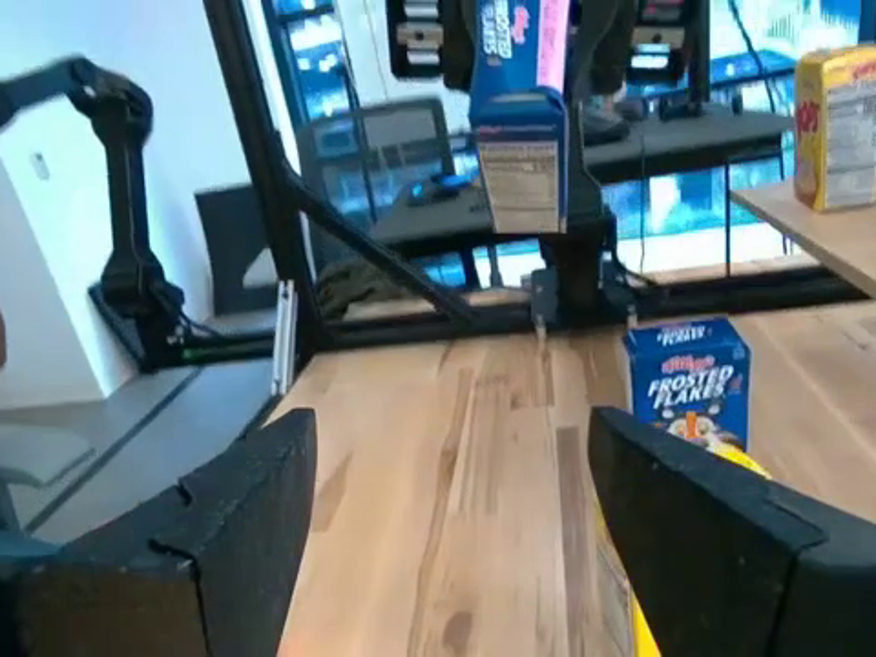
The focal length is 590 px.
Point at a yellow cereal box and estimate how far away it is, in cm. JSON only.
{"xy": [836, 73], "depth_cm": 45.6}
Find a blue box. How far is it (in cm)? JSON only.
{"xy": [690, 354], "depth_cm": 38.3}
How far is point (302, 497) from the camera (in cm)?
9.4
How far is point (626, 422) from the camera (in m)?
0.097
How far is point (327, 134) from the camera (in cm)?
185.7
